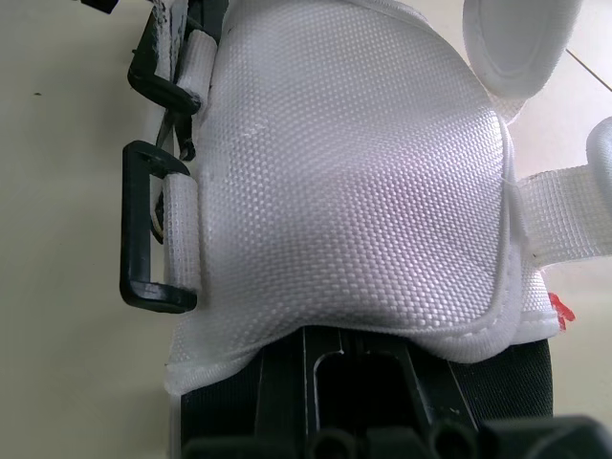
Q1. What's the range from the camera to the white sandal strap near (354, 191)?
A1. 6.7 centimetres

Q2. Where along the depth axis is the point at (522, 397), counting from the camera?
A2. 7.5 centimetres

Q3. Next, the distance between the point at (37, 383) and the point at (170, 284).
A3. 7.6 centimetres

